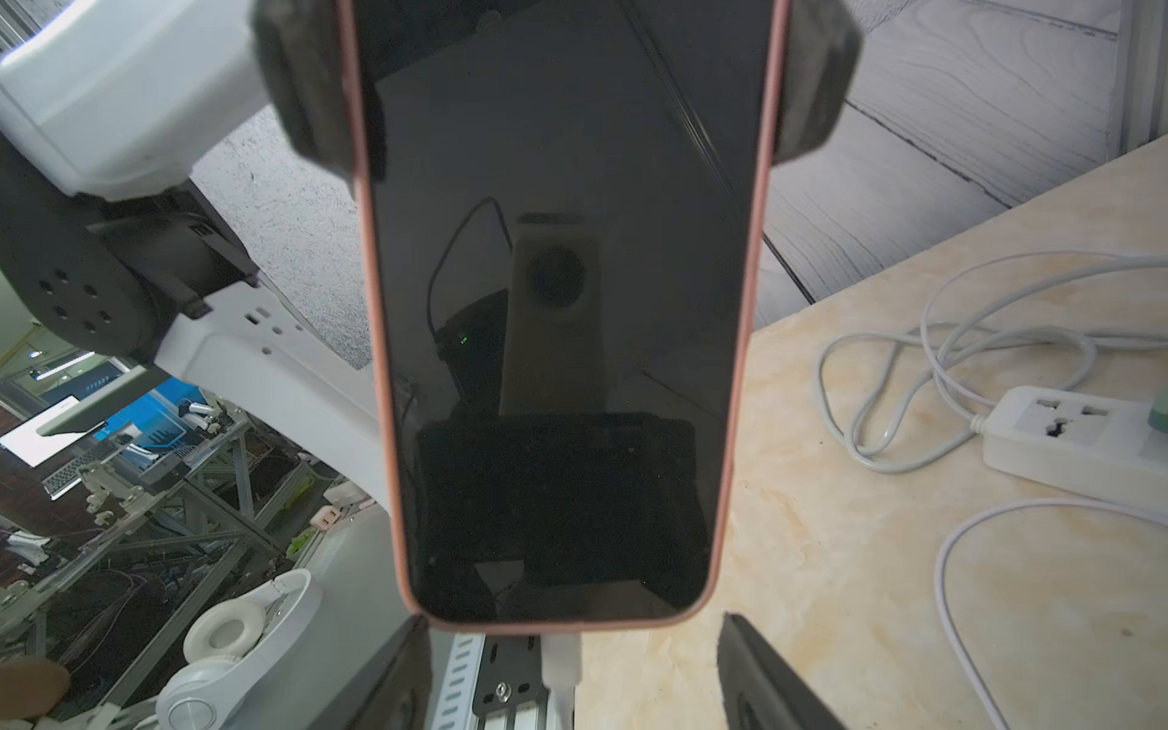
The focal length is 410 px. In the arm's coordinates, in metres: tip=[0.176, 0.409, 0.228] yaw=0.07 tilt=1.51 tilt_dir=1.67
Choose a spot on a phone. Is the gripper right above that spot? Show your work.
Phone: pixel (566, 130)
Spot straight below the gripper: (599, 622)
Error right in the image ≈ 0.037 m (as if seen from straight overhead; perspective puts the point's pixel left of the landing spot)
Error up in the image ≈ 0.028 m
Image right, in the arm's axes = (cos(yaw), sin(yaw)) = (cos(0.07), sin(0.07)) = (0.998, 0.070)
Image up, in the arm's axes = (-sin(yaw), cos(yaw)) = (-0.070, 0.998)
Move = error right × image right + error up × image up = 0.037 × (0.998, 0.070) + 0.028 × (-0.070, 0.998) = (0.035, 0.031) m
New position = tip + move = (0.176, 0.409) + (0.035, 0.031) = (0.211, 0.440) m
Length of the move = √(0.035² + 0.031²) = 0.047 m
Lined up (within 0.02 m)? 0.047 ≥ 0.02, so no
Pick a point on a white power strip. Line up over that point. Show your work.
White power strip: pixel (1044, 417)
Spot straight below the gripper: (599, 622)
Error right in the image ≈ 0.222 m
Error up in the image ≈ 0.155 m
Image right, in the arm's axes = (cos(yaw), sin(yaw)) = (cos(0.07), sin(0.07)) = (0.998, 0.070)
Image up, in the arm's axes = (-sin(yaw), cos(yaw)) = (-0.070, 0.998)
Move = error right × image right + error up × image up = 0.222 × (0.998, 0.070) + 0.155 × (-0.070, 0.998) = (0.211, 0.170) m
New position = tip + move = (0.176, 0.409) + (0.211, 0.170) = (0.387, 0.579) m
Length of the move = √(0.211² + 0.170²) = 0.271 m
Already lined up (within 0.02 m)? 0.271 ≥ 0.02, so no
